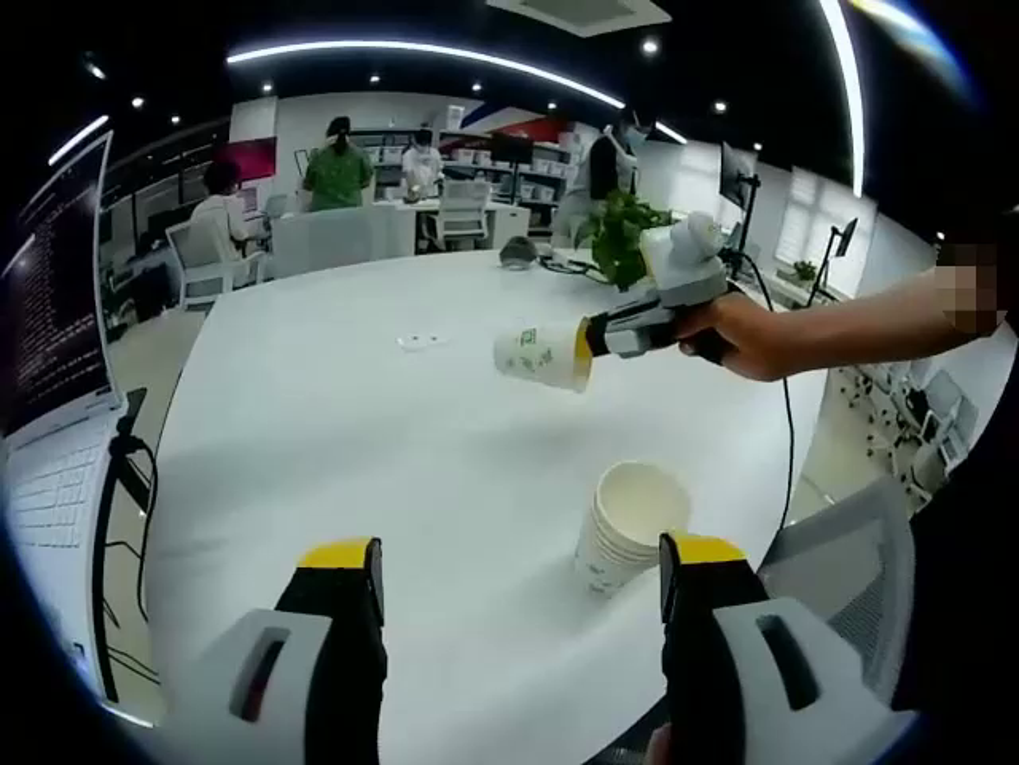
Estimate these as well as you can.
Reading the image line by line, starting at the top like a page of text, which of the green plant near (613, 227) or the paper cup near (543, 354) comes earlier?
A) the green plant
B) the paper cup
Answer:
A
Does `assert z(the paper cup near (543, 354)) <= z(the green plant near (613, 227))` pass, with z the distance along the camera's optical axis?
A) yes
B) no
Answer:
A
